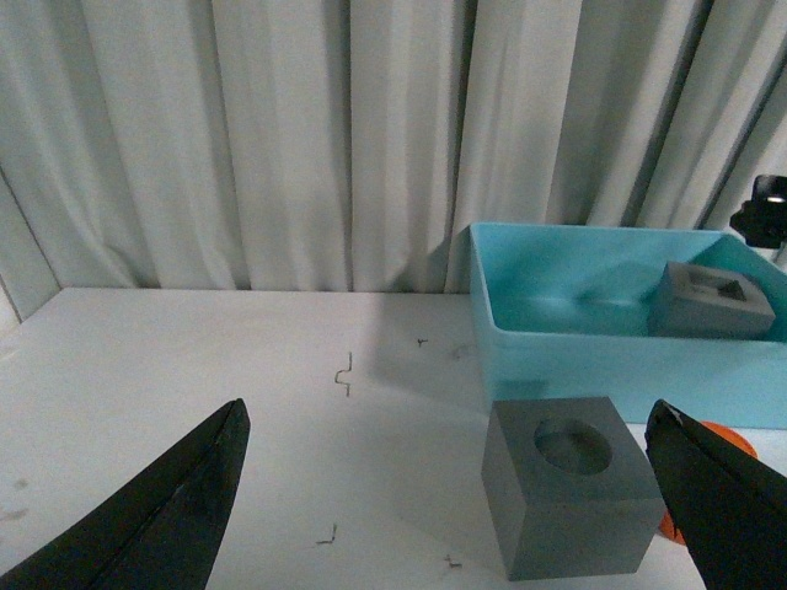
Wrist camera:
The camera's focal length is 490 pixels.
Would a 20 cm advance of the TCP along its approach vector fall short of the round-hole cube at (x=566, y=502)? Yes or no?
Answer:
No
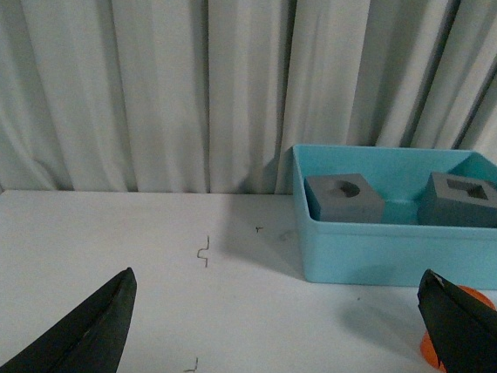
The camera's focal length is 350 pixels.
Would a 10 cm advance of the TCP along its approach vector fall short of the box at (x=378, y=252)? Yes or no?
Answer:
Yes
